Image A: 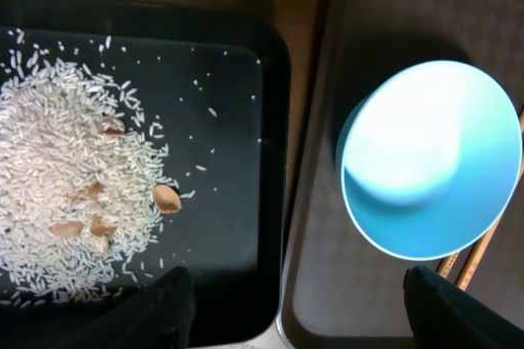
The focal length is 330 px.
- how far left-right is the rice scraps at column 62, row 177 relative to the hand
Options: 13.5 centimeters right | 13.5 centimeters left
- 13.5 centimeters left
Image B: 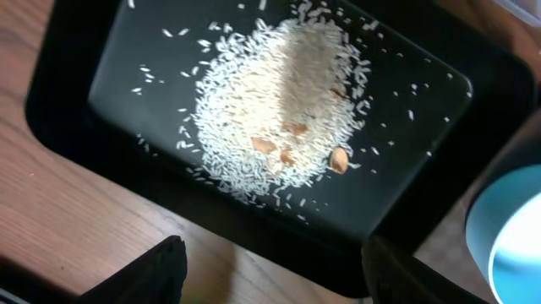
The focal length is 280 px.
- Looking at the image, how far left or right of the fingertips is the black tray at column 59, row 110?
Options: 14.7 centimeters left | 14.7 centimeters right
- 14.7 centimeters left
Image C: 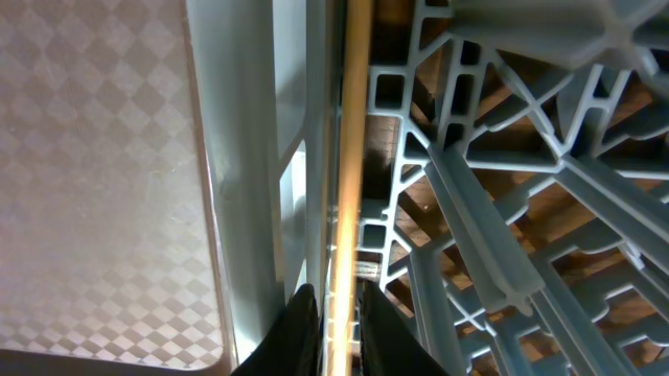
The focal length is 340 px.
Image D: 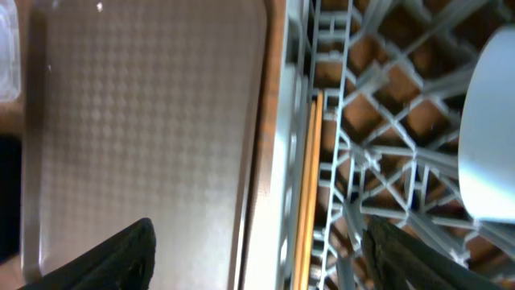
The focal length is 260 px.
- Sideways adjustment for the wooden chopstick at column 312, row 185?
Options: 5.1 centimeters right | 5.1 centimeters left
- 5.1 centimeters right
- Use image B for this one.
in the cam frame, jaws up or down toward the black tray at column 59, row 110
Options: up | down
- up
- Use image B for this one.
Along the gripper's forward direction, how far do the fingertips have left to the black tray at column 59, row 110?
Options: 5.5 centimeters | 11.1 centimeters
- 11.1 centimeters
